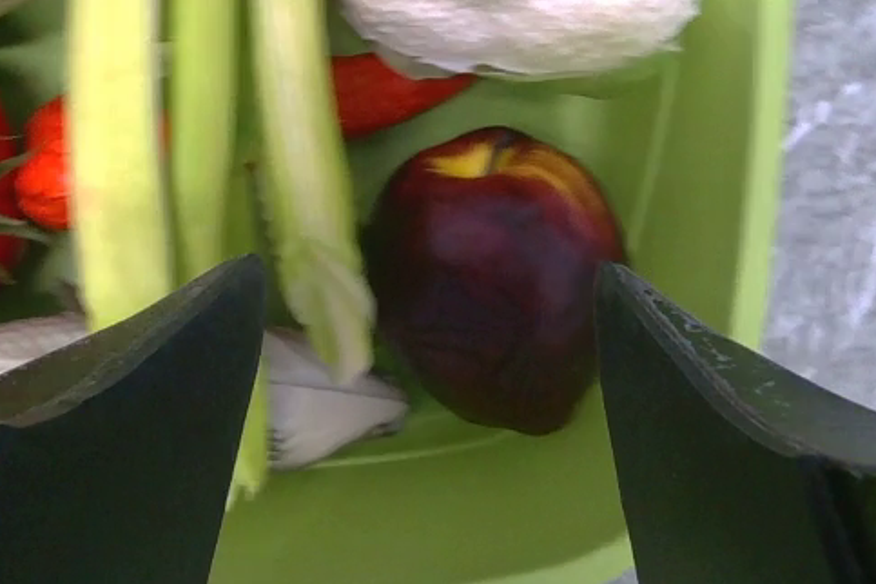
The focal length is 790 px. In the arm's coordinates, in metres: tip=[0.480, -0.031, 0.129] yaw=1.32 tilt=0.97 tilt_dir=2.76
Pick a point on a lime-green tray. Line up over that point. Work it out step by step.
Lime-green tray: at (459, 517)
Where the gripper would land: (401, 269)
Gap right in the image ≈ 0.018 m
Gap up in the image ≈ -0.068 m
Image right, in the arm's axes = (cos(yaw), sin(yaw)) = (cos(1.32), sin(1.32)) = (0.248, 0.969)
Image up, in the arm's axes = (-sin(yaw), cos(yaw)) = (-0.969, 0.248)
Move = gap right × image right + gap up × image up = 0.018 × (0.248, 0.969) + (-0.068) × (-0.969, 0.248) = (0.070, 0.001) m
Goal = tip + move = (0.480, -0.031) + (0.070, 0.001) = (0.550, -0.030) m
Length of the move = √(0.070² + 0.001²) = 0.070 m
Lined up to begin with (within 0.02 m)? 0.070 ≥ 0.02, so no
